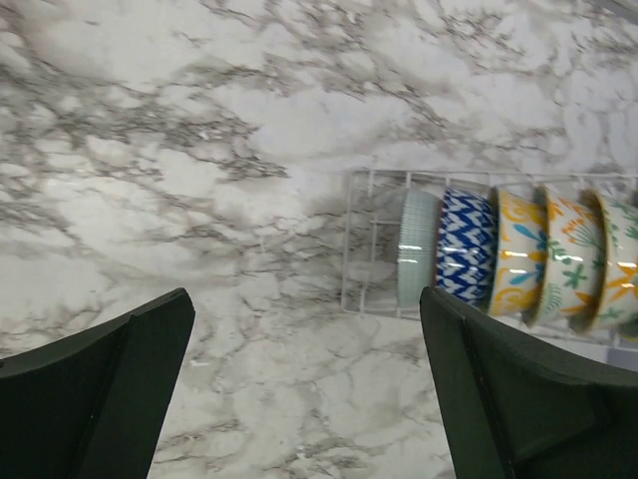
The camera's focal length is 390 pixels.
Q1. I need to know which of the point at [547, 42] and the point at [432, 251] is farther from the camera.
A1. the point at [547, 42]

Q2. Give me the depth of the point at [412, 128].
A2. 0.454 m

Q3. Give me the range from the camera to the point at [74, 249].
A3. 0.342 m

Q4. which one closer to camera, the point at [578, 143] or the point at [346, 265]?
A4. the point at [346, 265]

